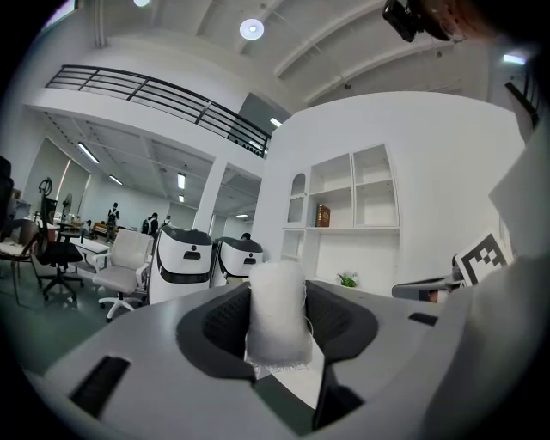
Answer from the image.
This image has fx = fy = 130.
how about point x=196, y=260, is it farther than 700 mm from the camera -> Yes
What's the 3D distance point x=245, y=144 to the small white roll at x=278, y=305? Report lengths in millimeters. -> 3110 mm
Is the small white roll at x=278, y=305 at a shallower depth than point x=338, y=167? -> Yes
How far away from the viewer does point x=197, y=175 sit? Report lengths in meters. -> 2.987 m
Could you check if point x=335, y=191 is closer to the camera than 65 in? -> Yes
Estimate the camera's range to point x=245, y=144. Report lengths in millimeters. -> 2601 mm
